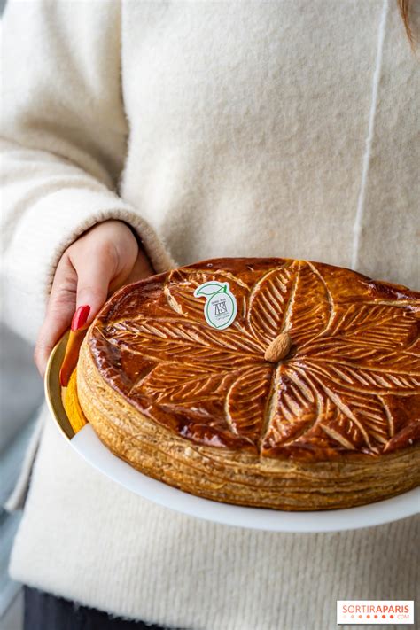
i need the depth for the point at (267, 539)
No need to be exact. 71 cm
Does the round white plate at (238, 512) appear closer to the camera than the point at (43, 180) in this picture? Yes
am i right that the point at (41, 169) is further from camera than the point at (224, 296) Yes
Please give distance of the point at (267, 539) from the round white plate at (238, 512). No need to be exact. 16 cm
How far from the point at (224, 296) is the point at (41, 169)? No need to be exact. 23 cm
